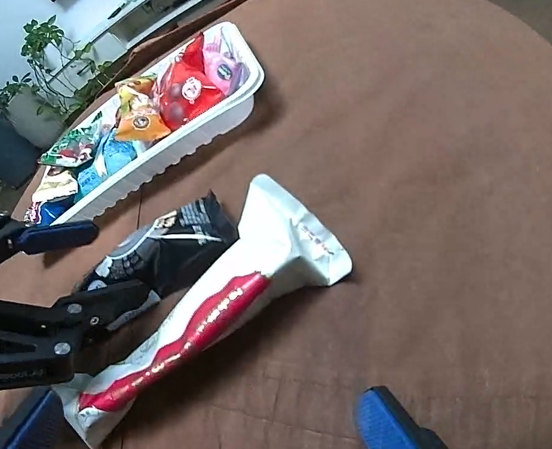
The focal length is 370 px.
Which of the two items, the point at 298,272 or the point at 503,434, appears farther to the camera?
the point at 298,272

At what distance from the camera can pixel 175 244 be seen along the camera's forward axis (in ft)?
0.558

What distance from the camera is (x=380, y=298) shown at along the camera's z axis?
16.0cm

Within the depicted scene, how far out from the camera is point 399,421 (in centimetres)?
9.0

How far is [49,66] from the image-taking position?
1.988 metres

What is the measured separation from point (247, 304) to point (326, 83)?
0.201m

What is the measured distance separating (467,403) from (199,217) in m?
0.149

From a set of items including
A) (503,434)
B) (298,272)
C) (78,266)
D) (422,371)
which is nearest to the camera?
(503,434)

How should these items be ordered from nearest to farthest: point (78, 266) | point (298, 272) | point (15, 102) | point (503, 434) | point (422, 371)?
point (503, 434), point (422, 371), point (298, 272), point (78, 266), point (15, 102)

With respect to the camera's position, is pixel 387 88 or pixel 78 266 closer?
pixel 387 88

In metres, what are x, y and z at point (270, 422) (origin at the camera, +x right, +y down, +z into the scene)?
(0.000, 0.087, 0.146)

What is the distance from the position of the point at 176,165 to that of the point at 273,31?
8.16 inches

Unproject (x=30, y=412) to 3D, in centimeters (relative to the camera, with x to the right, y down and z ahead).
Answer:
(-6.8, 5.2, 7.5)

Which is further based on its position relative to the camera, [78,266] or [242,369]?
[78,266]

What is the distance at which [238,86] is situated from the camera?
0.283 m

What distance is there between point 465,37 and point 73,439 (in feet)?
1.361

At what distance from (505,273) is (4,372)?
8.50 inches

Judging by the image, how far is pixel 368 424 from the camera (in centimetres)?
10.5

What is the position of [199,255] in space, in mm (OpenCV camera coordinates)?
(-37, 15, 175)

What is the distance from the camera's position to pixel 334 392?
0.470ft

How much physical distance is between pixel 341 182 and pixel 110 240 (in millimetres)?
201

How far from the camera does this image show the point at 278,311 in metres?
0.179

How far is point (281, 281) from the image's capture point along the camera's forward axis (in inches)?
6.16
